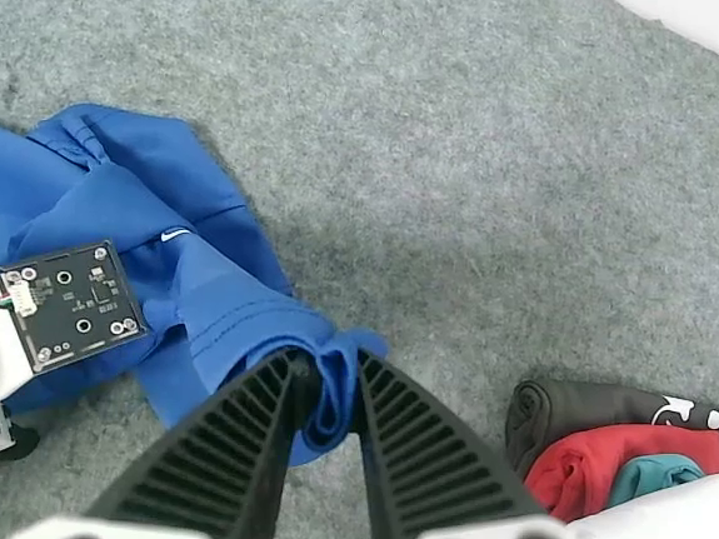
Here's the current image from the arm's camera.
closest to cam between the blue shirt near (146, 215) and the spot at (694, 0)?
Answer:
The blue shirt near (146, 215), by the look of it.
In this image, which is closer: the spot at (51, 424) or the spot at (639, 349)?
Answer:
That's the spot at (51, 424).
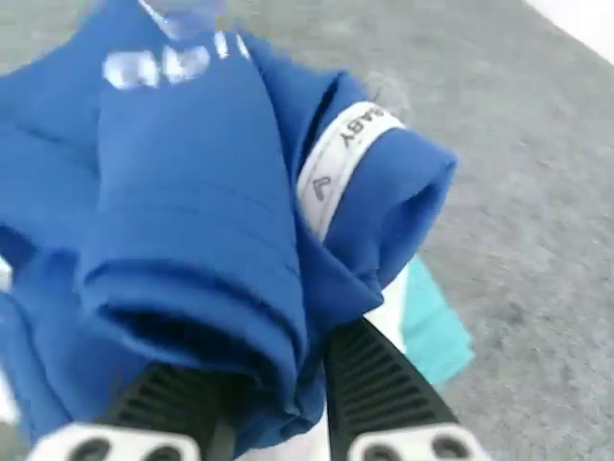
closest to cam between the blue shirt near (193, 192) and the spot at (494, 34)?
Answer:
The blue shirt near (193, 192), by the look of it.
In this image, which is closer: the spot at (575, 153) or the spot at (185, 281)?
Answer:
That's the spot at (185, 281).
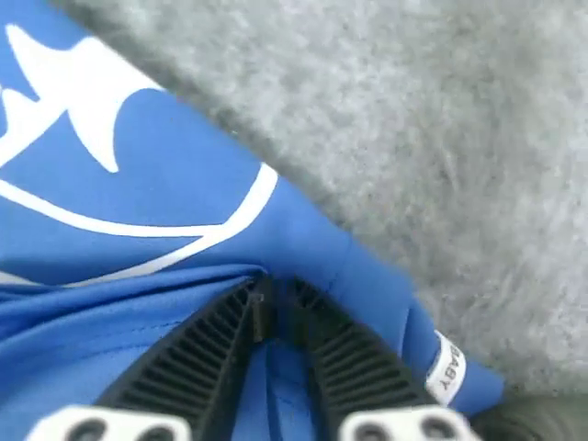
In this image, which is closer: the blue shirt near (139, 184) or the spot at (440, 186)?
Answer:
That's the blue shirt near (139, 184).
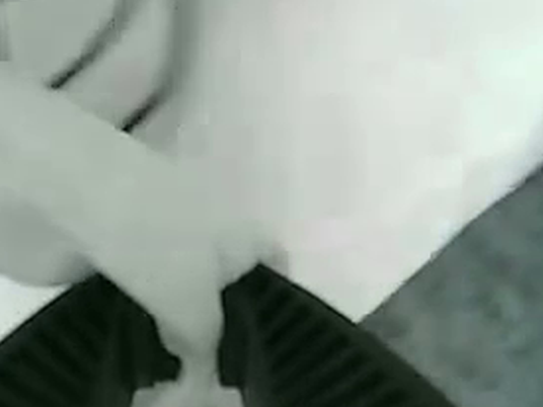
In this image, which is closer: the white shirt near (439, 26) or the spot at (95, 208)?
Answer:
That's the spot at (95, 208).
